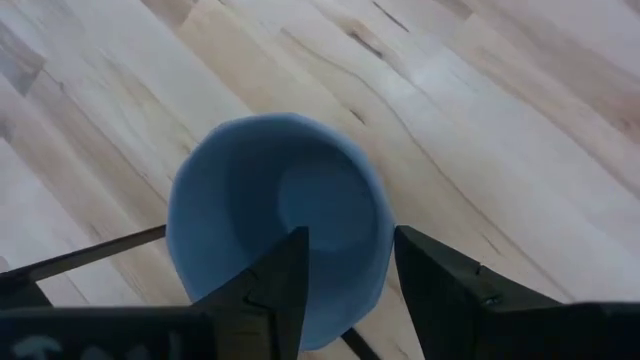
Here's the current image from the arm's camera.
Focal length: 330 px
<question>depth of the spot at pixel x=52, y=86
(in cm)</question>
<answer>That's 23.9 cm.</answer>
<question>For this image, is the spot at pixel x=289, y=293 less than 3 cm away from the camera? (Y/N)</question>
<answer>N</answer>
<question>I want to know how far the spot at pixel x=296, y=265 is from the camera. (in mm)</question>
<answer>The spot at pixel x=296, y=265 sits about 79 mm away.</answer>
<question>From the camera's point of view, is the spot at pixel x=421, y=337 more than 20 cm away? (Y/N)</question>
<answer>N</answer>
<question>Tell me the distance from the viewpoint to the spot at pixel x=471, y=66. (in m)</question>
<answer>Somewhere near 0.175 m.</answer>
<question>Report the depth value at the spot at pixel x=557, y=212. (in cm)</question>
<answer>Maybe 17.3 cm.</answer>
